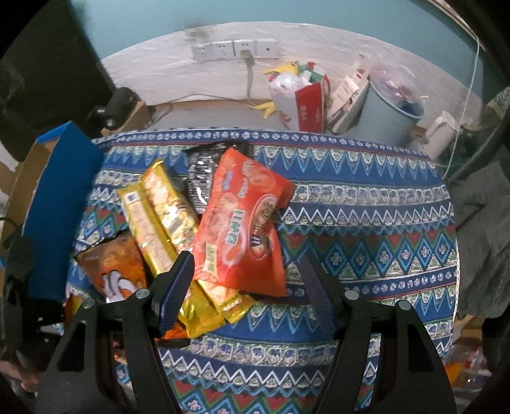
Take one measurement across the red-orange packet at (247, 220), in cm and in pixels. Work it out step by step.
Physical size ~ 14.1 cm
Opposite edges: (236, 289), (257, 161)
Size in the image = sqrt((257 - 236)**2 + (289 - 161)**2) = 130 px
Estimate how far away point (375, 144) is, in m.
0.24
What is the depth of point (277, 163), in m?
0.26
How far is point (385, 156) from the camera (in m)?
0.23
